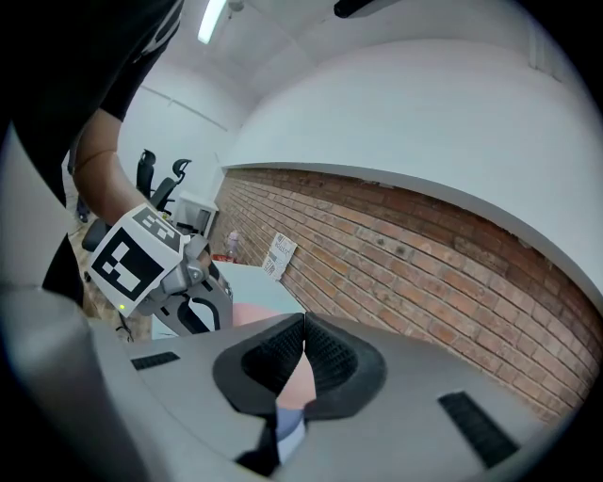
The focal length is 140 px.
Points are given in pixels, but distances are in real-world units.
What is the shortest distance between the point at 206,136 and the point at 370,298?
3.389m

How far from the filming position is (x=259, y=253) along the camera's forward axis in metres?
1.081

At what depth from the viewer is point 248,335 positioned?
6.4 centimetres

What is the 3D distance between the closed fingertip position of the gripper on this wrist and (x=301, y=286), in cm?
67.8

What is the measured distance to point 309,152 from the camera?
739mm

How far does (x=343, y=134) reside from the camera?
602 millimetres

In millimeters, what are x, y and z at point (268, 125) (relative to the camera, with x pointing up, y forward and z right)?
(1310, 1325, -385)

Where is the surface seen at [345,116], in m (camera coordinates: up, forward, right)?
(0.692, 0.617, 0.239)

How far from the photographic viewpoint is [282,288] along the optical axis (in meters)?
0.793

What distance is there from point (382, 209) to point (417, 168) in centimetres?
22.7

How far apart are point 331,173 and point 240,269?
76.8cm

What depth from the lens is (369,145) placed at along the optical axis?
0.499 m

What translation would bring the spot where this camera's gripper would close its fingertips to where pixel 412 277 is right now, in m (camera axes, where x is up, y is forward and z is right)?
(-0.080, 0.334, 0.414)

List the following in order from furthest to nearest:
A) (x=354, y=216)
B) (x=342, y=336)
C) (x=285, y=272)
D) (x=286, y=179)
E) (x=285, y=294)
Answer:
(x=286, y=179) > (x=285, y=272) > (x=285, y=294) > (x=354, y=216) > (x=342, y=336)

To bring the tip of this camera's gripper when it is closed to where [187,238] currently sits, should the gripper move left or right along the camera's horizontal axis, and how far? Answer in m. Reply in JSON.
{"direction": "left", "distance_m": 0.130}

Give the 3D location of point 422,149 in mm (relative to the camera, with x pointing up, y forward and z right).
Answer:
(327, 359, 426)

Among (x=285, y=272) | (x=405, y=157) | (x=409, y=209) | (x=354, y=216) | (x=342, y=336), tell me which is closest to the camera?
(x=342, y=336)

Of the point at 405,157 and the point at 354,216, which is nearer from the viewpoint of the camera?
the point at 405,157

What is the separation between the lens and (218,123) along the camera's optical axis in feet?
6.701

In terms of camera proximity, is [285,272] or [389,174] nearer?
[389,174]

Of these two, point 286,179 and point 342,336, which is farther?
point 286,179

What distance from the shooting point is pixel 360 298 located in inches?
21.57

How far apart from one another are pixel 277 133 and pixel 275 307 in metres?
1.369

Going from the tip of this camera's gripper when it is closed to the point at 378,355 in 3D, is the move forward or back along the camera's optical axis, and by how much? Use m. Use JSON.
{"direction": "back", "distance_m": 0.060}

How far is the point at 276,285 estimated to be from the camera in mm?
788

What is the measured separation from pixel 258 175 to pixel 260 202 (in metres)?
0.414

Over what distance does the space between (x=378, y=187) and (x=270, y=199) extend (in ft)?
2.753
